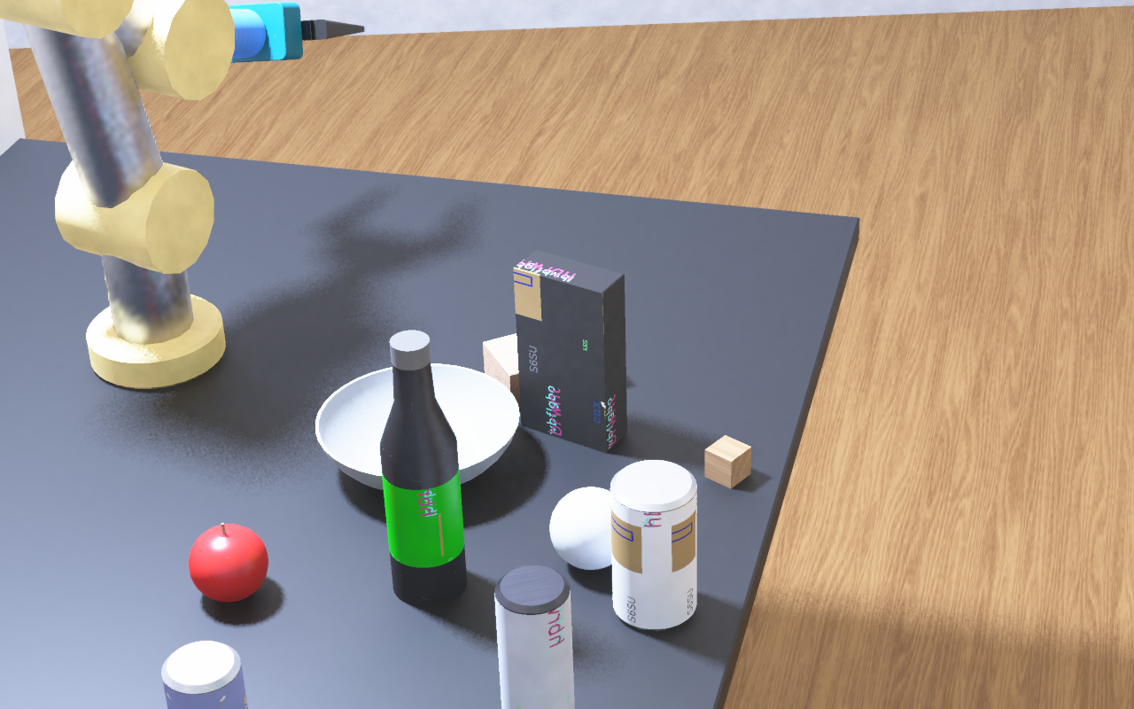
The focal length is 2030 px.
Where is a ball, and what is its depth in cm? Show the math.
Location: (583, 528)
Edge pixels: (579, 488), (581, 568)
Size in the image = √((581 - 579)² + (568 - 488)²) = 80 px
Physical size ≈ 6.3 cm
Distance = focal length · physical size / size in the image = 2030 · 6.3 / 80 = 159.9 cm
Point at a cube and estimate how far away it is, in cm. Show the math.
Location: (727, 462)
Edge pixels: (705, 451), (750, 472)
Size in the image = √((750 - 705)² + (472 - 451)²) = 50 px
Physical size ≈ 4.4 cm
Distance = focal length · physical size / size in the image = 2030 · 4.4 / 50 = 178.6 cm
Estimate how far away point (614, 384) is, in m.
1.765
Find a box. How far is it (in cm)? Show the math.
Location: (571, 349)
Edge pixels: (517, 352), (624, 349)
Size in the image = √((624 - 517)² + (352 - 349)²) = 107 px
Physical size ≈ 9.8 cm
Distance = focal length · physical size / size in the image = 2030 · 9.8 / 107 = 185.9 cm
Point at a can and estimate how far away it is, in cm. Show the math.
Location: (654, 544)
Edge pixels: (653, 460), (653, 630)
Size in the image = 630 - 460 = 170 px
Physical size ≈ 13.3 cm
Distance = focal length · physical size / size in the image = 2030 · 13.3 / 170 = 158.8 cm
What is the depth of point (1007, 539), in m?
2.822
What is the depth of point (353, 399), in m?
1.811
